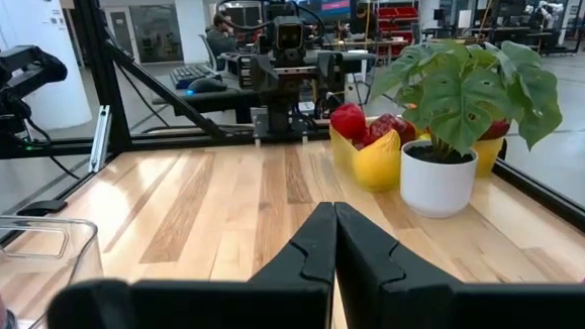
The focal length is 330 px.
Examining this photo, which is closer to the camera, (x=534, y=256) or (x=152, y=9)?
(x=534, y=256)

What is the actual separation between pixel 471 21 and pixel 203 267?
5.44 metres

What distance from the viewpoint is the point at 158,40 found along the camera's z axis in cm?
488.1

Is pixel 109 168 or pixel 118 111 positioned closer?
pixel 109 168

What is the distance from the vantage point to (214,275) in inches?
14.19

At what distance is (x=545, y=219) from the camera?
16.68 inches

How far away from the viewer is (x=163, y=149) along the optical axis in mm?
755

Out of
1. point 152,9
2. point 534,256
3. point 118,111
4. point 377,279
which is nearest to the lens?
point 377,279

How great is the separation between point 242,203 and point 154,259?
0.15m

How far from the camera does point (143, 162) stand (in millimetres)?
685

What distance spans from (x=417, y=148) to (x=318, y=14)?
80.0 cm

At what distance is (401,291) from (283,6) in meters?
0.63

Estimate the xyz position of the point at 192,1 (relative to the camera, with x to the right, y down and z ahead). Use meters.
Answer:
(-1.447, -2.364, 4.739)

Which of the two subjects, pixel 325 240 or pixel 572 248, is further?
pixel 572 248

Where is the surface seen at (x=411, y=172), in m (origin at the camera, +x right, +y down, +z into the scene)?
(0.157, 0.010, 0.428)

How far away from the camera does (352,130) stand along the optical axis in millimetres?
593

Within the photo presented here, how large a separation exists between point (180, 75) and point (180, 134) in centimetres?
53.2

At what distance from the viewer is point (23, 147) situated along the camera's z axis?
2.417 ft

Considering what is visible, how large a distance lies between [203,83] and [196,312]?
1.06 meters

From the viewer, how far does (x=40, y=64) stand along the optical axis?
0.74 meters

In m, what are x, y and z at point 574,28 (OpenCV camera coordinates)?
(4.403, -2.122, 4.924)

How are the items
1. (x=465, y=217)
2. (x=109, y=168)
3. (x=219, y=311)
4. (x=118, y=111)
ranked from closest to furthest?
(x=219, y=311) < (x=465, y=217) < (x=109, y=168) < (x=118, y=111)

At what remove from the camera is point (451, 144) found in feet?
1.09
